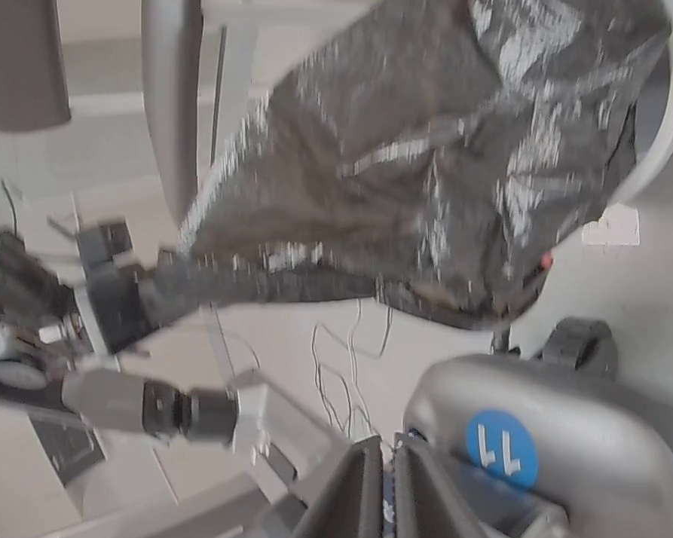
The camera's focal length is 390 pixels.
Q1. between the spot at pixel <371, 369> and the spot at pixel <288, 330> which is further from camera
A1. The spot at pixel <288, 330>.

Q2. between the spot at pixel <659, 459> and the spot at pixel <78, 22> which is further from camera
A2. The spot at pixel <78, 22>.

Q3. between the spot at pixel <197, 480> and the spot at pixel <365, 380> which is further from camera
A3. The spot at pixel <197, 480>.

